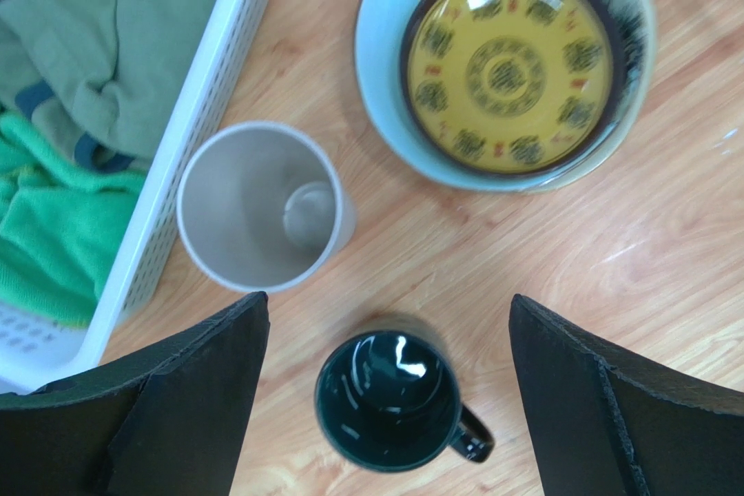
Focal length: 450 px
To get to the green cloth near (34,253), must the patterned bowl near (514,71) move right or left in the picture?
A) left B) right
A) left

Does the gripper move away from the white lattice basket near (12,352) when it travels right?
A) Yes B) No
A) Yes

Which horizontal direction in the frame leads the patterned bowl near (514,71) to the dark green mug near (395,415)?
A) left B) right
A) left

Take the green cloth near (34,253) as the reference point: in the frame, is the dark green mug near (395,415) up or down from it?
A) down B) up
A) down

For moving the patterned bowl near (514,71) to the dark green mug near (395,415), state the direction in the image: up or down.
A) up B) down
B) down

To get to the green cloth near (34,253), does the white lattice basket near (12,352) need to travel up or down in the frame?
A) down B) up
B) up

